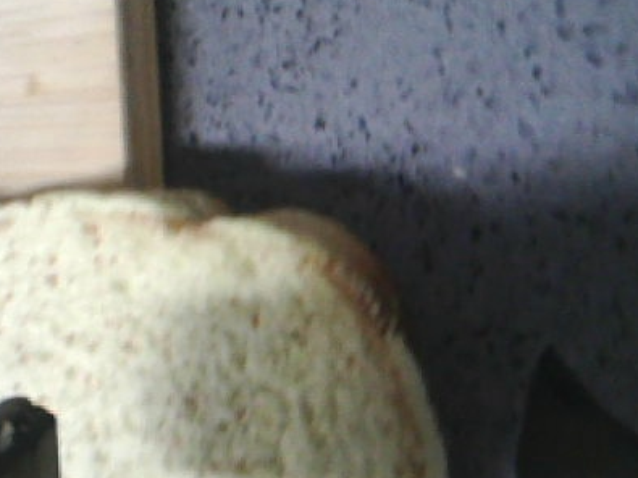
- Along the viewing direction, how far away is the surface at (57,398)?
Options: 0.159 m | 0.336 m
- 0.159 m
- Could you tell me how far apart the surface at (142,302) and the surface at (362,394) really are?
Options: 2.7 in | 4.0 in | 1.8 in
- 1.8 in
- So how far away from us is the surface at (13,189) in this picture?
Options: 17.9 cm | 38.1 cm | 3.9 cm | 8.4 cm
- 17.9 cm
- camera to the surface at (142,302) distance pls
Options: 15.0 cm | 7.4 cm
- 15.0 cm
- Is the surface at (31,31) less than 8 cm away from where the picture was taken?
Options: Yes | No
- No
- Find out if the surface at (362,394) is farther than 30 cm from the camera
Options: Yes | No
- No
